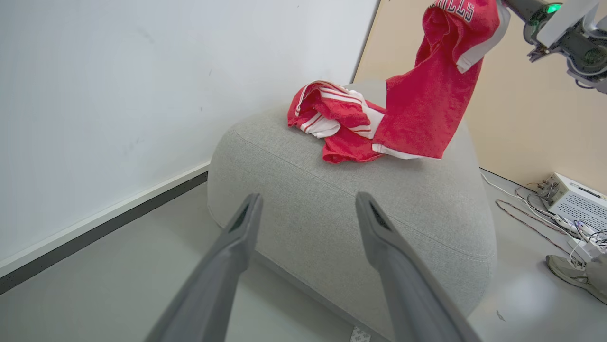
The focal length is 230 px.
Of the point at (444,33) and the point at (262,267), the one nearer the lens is the point at (444,33).
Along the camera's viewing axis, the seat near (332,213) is 37.4cm out.
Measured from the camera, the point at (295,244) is 42.3cm away.
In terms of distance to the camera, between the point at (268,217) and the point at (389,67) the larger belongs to the point at (389,67).
